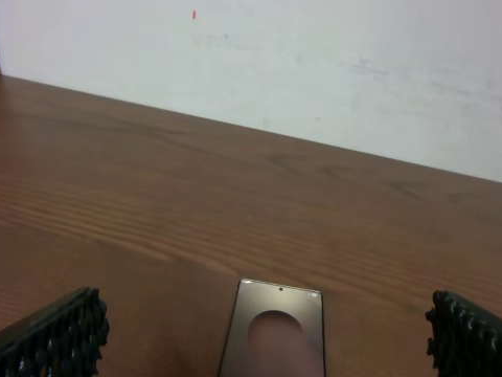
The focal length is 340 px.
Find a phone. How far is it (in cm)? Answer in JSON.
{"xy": [274, 347], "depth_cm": 26.6}
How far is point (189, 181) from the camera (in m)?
0.437
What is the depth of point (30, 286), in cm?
26.9
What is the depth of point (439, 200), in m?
0.520
